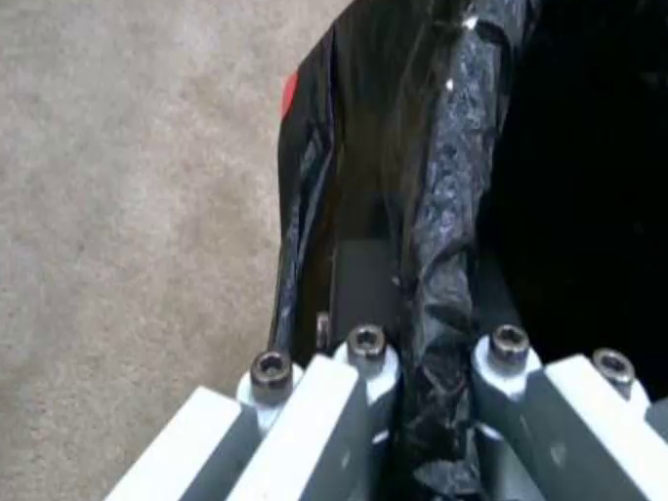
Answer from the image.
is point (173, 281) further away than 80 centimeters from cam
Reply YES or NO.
NO
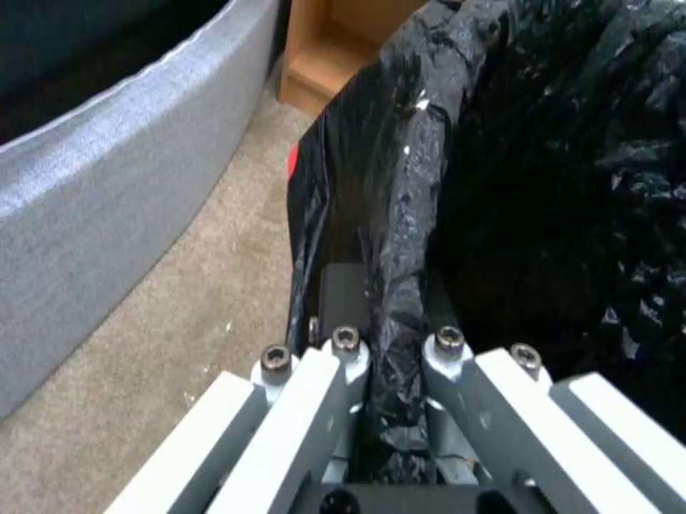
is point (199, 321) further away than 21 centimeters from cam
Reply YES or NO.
YES
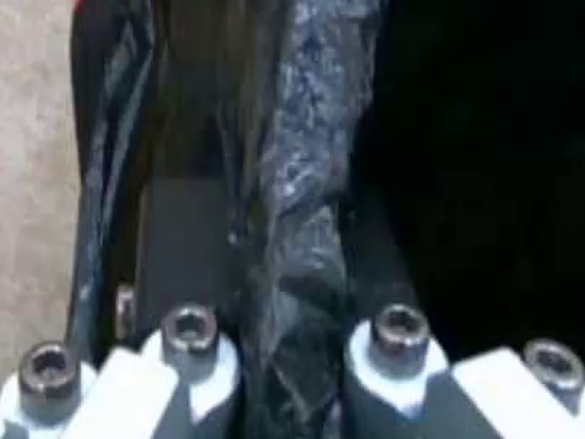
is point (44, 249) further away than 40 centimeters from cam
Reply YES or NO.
YES
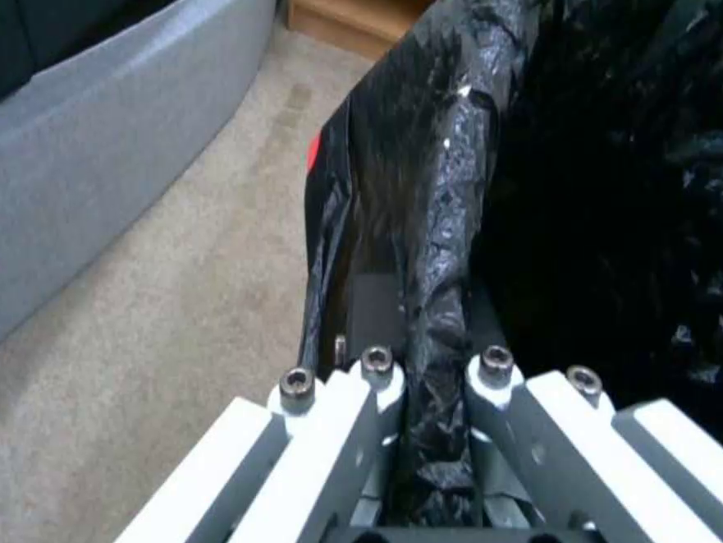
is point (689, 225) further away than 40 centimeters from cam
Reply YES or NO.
NO
